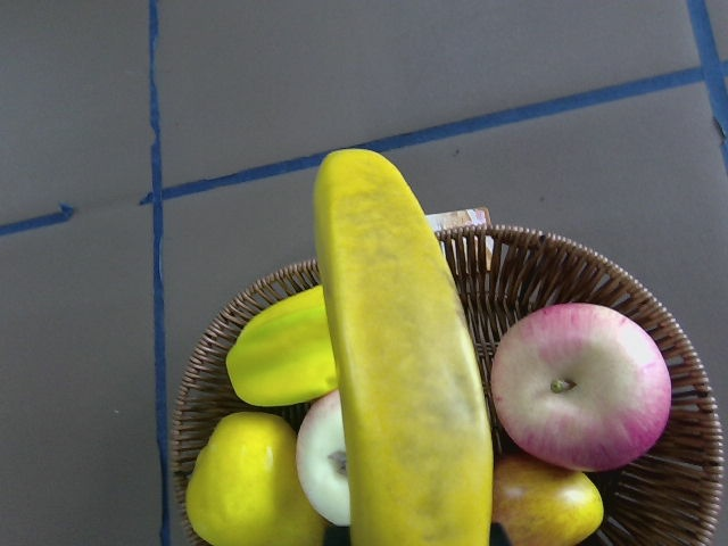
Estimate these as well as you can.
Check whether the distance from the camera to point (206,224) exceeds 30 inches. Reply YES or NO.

NO

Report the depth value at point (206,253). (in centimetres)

40.8 centimetres, roughly.

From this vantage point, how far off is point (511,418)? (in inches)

It's about 10.0 inches away.

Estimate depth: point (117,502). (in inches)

It's 15.7 inches away.

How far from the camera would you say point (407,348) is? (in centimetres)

Approximately 12.8 centimetres.

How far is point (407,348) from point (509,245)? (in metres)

Just about 0.193 metres.

